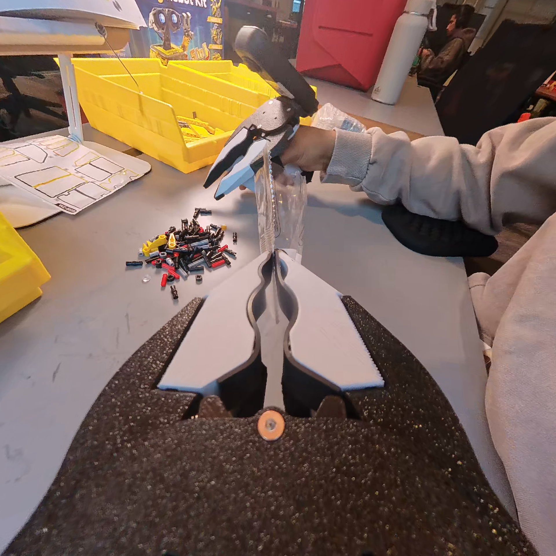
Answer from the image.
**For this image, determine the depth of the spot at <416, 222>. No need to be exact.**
0.38 meters

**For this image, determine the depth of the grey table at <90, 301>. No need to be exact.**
0.22 meters

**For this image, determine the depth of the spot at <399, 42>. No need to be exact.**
0.70 meters

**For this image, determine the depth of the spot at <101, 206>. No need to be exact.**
0.32 meters

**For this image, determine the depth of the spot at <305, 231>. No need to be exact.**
0.35 meters

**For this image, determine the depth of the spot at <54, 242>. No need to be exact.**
0.26 meters

